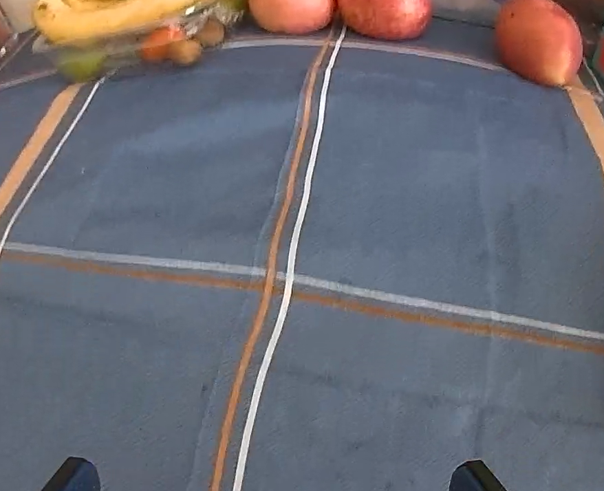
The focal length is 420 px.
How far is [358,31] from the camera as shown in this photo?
0.331 meters

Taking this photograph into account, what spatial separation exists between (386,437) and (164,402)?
102 millimetres

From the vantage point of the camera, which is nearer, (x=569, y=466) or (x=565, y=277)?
(x=569, y=466)

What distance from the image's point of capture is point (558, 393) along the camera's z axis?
0.546 ft

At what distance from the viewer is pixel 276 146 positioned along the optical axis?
10.19 inches

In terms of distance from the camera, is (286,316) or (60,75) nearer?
(286,316)

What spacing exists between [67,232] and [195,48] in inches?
7.19

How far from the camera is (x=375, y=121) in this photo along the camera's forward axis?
0.264 metres

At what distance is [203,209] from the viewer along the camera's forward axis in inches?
9.29

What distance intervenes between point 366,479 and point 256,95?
9.89 inches

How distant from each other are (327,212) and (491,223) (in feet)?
0.299

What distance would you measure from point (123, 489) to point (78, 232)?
15.7 cm

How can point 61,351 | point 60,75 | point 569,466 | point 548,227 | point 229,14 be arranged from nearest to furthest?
1. point 569,466
2. point 61,351
3. point 548,227
4. point 229,14
5. point 60,75

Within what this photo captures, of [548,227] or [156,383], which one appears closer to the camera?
[156,383]

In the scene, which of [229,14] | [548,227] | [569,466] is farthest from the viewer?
[229,14]

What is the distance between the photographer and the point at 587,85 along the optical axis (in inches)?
11.76

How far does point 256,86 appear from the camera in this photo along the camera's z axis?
0.968 feet

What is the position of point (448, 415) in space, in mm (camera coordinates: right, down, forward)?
(66, 71, 166)

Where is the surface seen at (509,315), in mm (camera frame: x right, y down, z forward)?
(103, 30, 190)

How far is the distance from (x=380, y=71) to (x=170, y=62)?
0.556 ft

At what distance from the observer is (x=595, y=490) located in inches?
5.44

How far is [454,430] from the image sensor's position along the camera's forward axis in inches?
6.40

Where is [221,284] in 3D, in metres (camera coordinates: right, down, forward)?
(-0.040, 0.019, 0.209)
